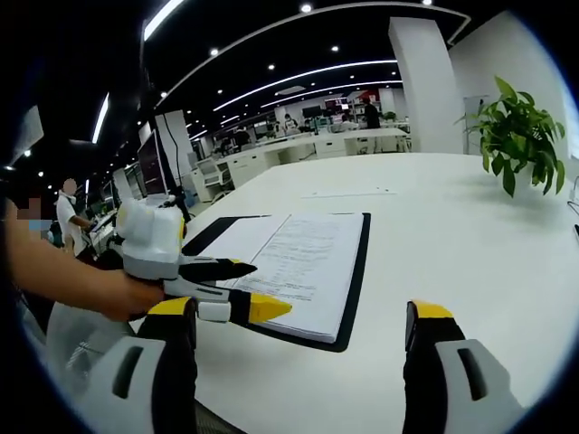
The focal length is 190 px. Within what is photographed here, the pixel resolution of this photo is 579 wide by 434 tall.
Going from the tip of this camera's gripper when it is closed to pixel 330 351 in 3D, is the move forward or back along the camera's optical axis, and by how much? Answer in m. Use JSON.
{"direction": "forward", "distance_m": 0.049}

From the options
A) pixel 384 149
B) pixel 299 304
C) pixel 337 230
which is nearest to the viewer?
pixel 299 304

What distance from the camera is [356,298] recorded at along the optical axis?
0.230 meters

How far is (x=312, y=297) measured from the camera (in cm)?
23.9

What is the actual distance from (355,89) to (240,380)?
7.269 metres

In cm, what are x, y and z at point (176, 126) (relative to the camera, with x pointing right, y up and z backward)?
(-312.2, 247.3, -377.4)

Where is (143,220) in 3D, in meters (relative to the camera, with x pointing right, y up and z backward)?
(-0.137, 0.001, -0.129)

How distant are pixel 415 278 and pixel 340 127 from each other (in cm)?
412.1

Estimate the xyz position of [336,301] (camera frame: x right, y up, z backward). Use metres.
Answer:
(0.049, -0.102, -0.225)

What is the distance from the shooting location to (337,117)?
4.204 m

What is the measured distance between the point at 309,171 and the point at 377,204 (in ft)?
1.698

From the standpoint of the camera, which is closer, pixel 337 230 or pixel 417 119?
pixel 337 230

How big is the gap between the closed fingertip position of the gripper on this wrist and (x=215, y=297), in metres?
0.088

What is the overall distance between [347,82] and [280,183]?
6.429 metres

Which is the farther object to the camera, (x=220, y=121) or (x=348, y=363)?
(x=220, y=121)

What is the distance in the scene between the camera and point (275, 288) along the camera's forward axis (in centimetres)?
27.0

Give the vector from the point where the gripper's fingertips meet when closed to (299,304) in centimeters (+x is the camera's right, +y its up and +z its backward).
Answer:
(-0.1, -4.7, -10.8)

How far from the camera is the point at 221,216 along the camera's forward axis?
63.4 centimetres

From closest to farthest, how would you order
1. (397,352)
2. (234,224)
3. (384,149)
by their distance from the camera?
1. (397,352)
2. (234,224)
3. (384,149)

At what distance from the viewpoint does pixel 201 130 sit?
16.480 ft

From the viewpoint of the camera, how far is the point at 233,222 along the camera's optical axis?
0.556m

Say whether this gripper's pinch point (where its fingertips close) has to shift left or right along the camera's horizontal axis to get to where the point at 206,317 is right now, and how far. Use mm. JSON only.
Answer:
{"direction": "left", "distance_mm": 89}

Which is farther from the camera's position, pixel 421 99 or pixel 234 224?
pixel 421 99

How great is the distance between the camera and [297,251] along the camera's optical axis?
13.48 inches

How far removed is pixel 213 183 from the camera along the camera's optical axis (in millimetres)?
3108

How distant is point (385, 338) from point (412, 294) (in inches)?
2.99

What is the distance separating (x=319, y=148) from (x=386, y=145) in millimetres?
2858
